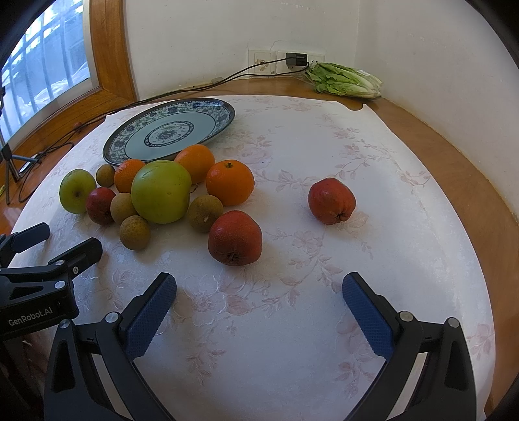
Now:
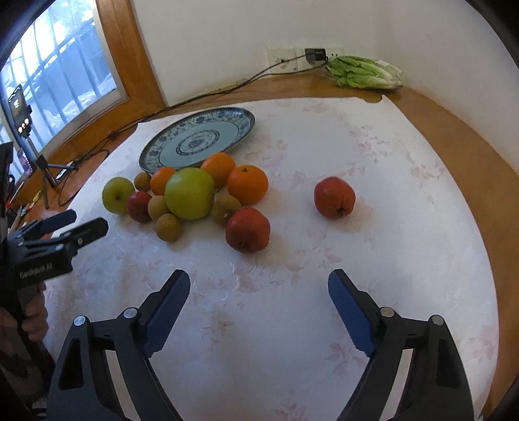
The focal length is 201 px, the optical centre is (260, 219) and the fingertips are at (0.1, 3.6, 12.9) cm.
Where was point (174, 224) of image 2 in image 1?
[142, 229]
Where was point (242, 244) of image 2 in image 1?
[230, 256]
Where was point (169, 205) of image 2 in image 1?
[136, 204]
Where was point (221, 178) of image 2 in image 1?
[198, 175]
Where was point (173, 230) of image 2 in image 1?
[141, 236]
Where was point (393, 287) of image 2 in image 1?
[395, 296]
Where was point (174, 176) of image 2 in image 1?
[143, 170]
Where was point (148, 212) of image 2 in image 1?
[111, 213]
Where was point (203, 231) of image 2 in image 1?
[177, 238]
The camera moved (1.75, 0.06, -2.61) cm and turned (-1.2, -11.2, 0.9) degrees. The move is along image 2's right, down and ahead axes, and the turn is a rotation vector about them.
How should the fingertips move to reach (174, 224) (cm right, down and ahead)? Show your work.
Same point in image 1: (142, 229)
Lens distortion: too large to triangulate
Depth by eye: about 15.9 cm
Right of the camera: about -7.3 cm
Down from the camera: about 0.5 cm
Offset = (right, down, depth) - fingertips = (-7.3, 0.5, 15.9) - (0.1, 3.6, 12.9) = (-7.4, -3.1, 3.0) cm
If I closed now, would that point be between the fingertips? no
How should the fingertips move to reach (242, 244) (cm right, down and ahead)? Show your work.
Same point in image 1: (230, 256)
Lens distortion: small
Corrected for the turn = (230, 256) rotated by (1.2, 11.2, -0.9) degrees = (270, 251)
Shift in x = 270 - 242 = 28 px
Pixels from centre = 270 - 260 = 10 px
Depth = (focal length * move right - pixels from centre * move ahead) / shift = (201 * 1.75 - 10 * (-2.61)) / 28 = (351.75 - (-26.1)) / 28 = 377.85 / 28 = 13.5 cm
Right of the camera = (x - centre x) * depth / focal length = (242 - 260) * 13.5 / 201 = -1.2 cm
Down from the camera = (y - centre y) * depth / focal length = (244 - 219) * 13.5 / 201 = 1.7 cm
Offset = (right, down, depth) - fingertips = (-1.2, 1.7, 13.5) - (0.1, 3.6, 12.9) = (-1.3, -1.9, 0.6) cm
If I closed now, would that point be between the fingertips? maybe
